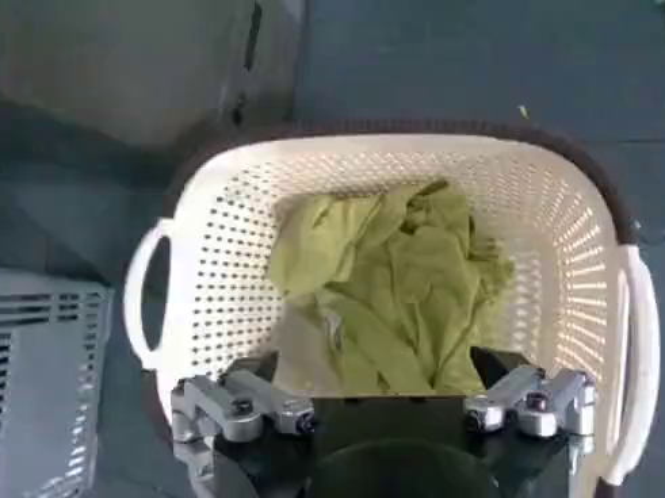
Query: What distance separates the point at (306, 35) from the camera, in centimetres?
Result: Approximately 45.6 centimetres.
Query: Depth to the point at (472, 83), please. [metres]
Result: That's 0.375 metres.
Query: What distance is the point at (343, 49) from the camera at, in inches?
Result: Around 17.1 inches.
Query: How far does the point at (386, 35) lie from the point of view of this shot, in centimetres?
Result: About 41.4 centimetres.
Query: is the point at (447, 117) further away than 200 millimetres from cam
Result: yes
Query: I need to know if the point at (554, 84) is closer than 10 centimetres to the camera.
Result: no
